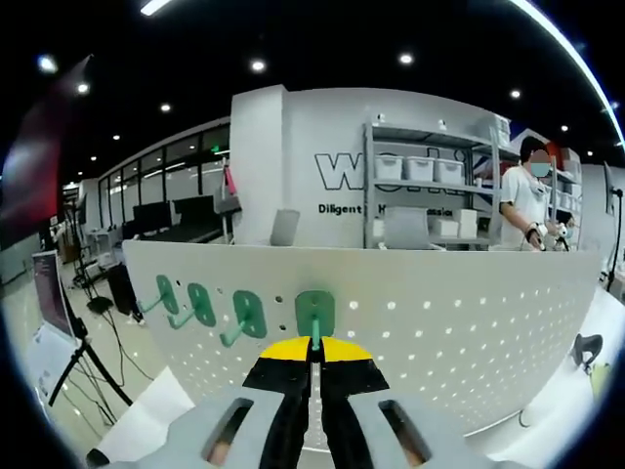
Q: Give the depth of the spot at pixel (424, 395) relative to the camera. Report lengths in metres. Just the number.
A: 0.15
Q: How much distance lies between the spot at pixel (167, 276) and the spot at pixel (395, 108), point to point? Report lengths in metres. Just the number.
A: 2.85
Q: Determine whether the spot at pixel (409, 332) is positioned farther from the camera than the spot at pixel (419, 230). True or false?
A: false
Q: Between the spot at pixel (373, 236) and the spot at pixel (221, 148), how much farther out is the latter? Report lengths in metres. Just the number.
A: 0.99
Q: Where along the depth axis is the spot at pixel (395, 108), counting from the camera? Report lengths in metres. Just the number.
A: 2.10
Q: the depth at the spot at pixel (167, 276)? Report lengths in metres. Just the number.
A: 0.16
